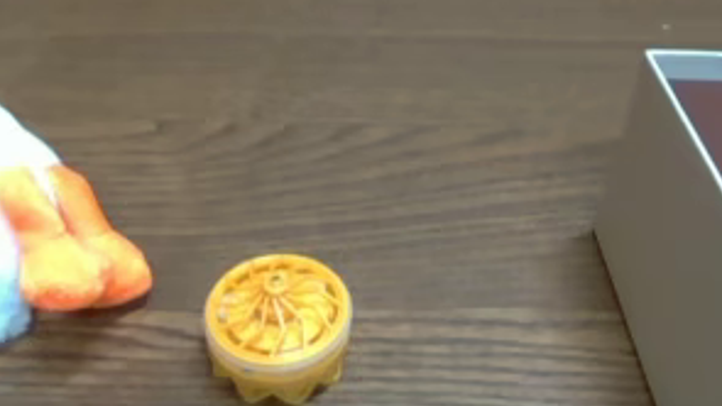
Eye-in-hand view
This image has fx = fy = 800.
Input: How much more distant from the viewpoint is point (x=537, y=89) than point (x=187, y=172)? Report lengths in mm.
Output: ~63 mm.
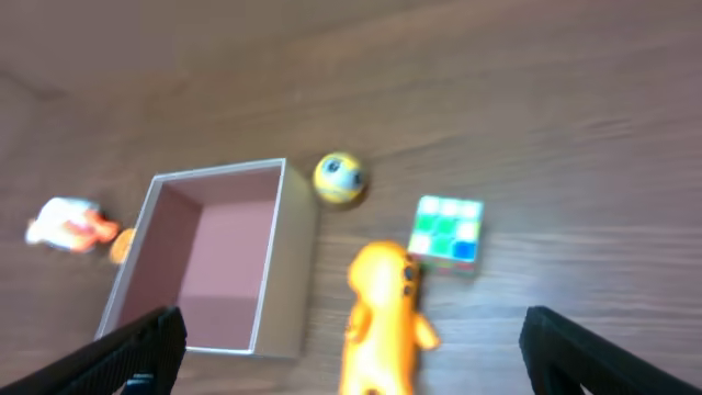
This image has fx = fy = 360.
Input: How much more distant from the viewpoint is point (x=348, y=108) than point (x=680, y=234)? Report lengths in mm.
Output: ~203 mm.
